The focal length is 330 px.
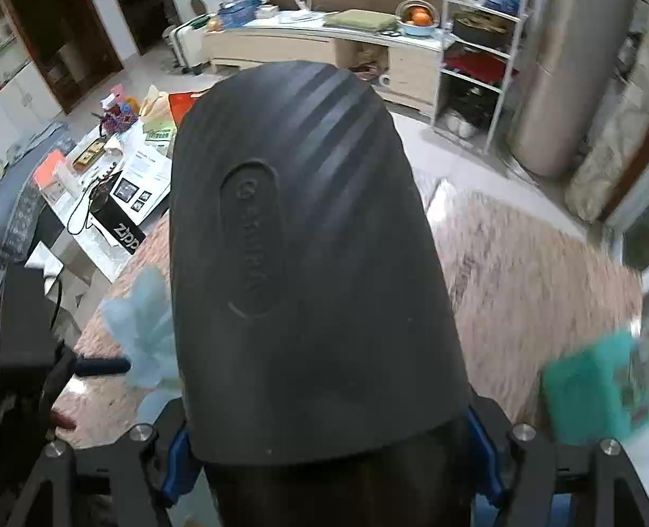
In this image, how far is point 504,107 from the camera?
4.058 feet

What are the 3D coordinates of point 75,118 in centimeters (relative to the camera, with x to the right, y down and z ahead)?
(-250.0, -149.7, 234.6)

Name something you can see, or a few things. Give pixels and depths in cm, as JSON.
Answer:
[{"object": "large black ribbed cup", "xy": [310, 257], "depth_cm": 6.1}]

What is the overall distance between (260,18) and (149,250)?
199.7 centimetres

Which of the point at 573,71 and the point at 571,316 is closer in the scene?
the point at 571,316

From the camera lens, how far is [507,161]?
1.322 m

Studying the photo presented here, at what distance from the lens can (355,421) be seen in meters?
0.052

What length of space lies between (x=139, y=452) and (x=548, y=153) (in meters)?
1.590

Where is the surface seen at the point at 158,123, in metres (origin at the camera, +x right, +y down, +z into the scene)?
(-0.538, -0.460, 0.902)

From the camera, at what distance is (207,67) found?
2.184 metres

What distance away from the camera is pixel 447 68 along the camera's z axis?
120.9 centimetres

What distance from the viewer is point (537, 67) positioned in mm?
912

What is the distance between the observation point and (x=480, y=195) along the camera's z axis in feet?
1.231

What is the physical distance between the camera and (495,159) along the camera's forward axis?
133.8 cm

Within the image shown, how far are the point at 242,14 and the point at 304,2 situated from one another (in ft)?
1.274

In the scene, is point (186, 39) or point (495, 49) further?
point (186, 39)

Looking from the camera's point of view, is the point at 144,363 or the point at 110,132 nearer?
the point at 144,363

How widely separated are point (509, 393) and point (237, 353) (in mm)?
295
